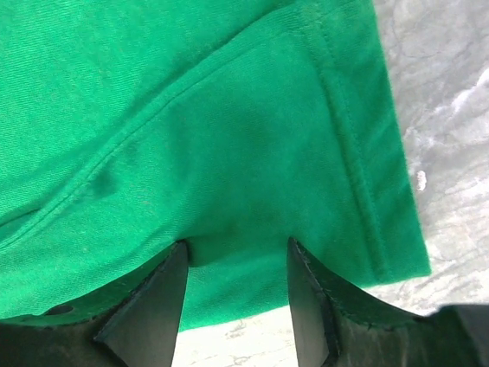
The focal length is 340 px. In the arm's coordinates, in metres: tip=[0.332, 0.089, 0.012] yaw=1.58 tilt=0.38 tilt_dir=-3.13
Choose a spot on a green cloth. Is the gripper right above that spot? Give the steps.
Green cloth: at (132, 127)
Where the gripper would land: (236, 246)
Error right in the image ≈ -0.037 m
Error up in the image ≈ 0.053 m
Image right, in the arm's axes = (cos(yaw), sin(yaw)) = (cos(1.58), sin(1.58)) = (-0.009, 1.000)
Image up, in the arm's axes = (-sin(yaw), cos(yaw)) = (-1.000, -0.009)
Move = error right × image right + error up × image up = -0.037 × (-0.009, 1.000) + 0.053 × (-1.000, -0.009) = (-0.053, -0.037) m
Goal = tip + move = (0.332, 0.089) + (-0.053, -0.037) = (0.279, 0.052) m
Length of the move = √((-0.053)² + (-0.037)²) = 0.065 m
Lined up (within 0.02 m)? 0.065 ≥ 0.02, so no
